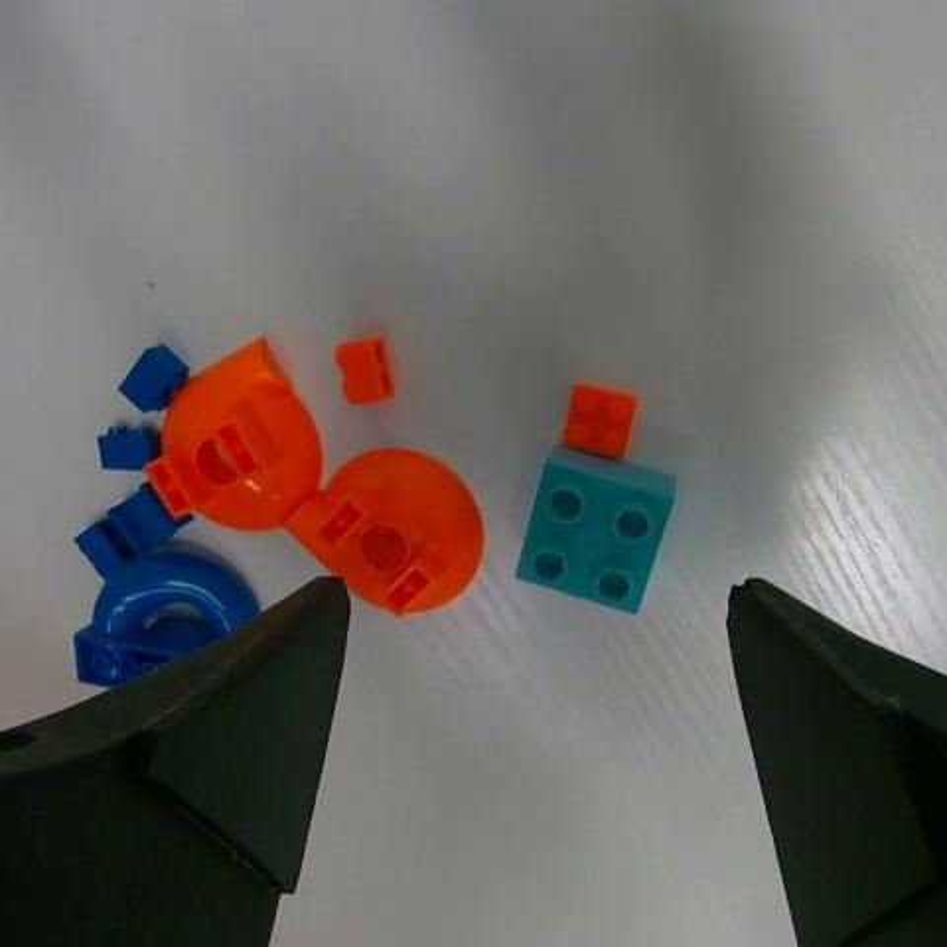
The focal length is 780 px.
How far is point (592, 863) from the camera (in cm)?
23.5
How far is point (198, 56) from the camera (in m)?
0.189
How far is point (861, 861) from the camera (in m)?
0.089
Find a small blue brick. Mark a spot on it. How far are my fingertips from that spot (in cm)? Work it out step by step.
Where the fingertips would meet: at (536, 596), depth ≈ 14.9 cm
Small blue brick: at (156, 375), depth ≈ 20.8 cm
Ahead = object depth − fingertip depth = 20.8 − 14.9 = 5.9 cm
Right of the fingertips ≈ -10.4 cm
Down from the fingertips ≈ -5.1 cm
Straight-line distance = √(ahead² + right² + down²) = √(5.9² + (-10.4)² + (-5.1)²) = 13.0 cm
